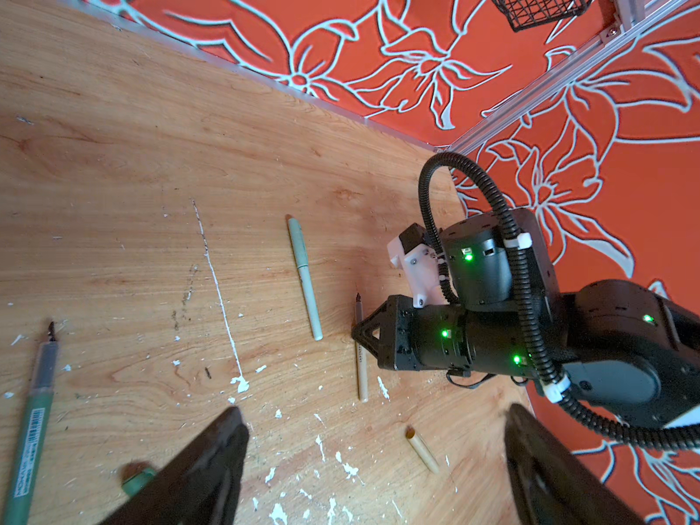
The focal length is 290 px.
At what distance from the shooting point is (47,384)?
0.208 m

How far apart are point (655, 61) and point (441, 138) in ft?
1.312

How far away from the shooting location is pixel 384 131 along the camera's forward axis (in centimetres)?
59.8

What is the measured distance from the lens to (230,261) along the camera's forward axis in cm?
31.2

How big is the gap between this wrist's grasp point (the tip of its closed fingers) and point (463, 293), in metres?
0.152

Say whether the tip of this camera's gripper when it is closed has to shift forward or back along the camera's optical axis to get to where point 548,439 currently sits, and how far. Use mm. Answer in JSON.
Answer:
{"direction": "back", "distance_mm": 21}

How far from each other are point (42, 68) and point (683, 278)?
874mm

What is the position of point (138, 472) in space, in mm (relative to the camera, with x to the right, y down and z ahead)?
(-148, 139, 225)

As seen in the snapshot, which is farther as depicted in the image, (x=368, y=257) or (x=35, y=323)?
(x=368, y=257)

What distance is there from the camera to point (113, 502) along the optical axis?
0.214 meters

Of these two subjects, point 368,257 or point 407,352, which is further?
point 368,257

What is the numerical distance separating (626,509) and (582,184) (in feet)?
2.254

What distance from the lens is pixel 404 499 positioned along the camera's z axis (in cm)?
34.3

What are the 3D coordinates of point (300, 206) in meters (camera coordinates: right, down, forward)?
(-0.063, -0.069, 0.390)

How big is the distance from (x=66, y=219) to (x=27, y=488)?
16.8cm

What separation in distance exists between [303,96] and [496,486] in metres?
0.644

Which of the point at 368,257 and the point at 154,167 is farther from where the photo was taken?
the point at 368,257

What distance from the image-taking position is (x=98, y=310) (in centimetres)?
24.0

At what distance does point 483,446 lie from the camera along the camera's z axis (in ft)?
1.488

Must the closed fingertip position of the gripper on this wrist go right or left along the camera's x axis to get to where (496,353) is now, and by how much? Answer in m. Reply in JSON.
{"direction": "right", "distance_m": 0.110}

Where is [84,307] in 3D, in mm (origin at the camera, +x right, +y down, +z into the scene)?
(-197, 31, 236)

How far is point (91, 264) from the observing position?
247 mm

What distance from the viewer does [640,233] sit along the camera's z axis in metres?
0.500

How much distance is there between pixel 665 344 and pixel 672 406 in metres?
0.035

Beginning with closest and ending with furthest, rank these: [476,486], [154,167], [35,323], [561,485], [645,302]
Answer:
[561,485] < [645,302] < [35,323] < [154,167] < [476,486]

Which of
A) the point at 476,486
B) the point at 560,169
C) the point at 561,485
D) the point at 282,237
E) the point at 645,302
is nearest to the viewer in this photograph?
the point at 561,485

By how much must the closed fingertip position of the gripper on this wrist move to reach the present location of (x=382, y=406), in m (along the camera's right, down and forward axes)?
(0.036, 0.118, 0.271)
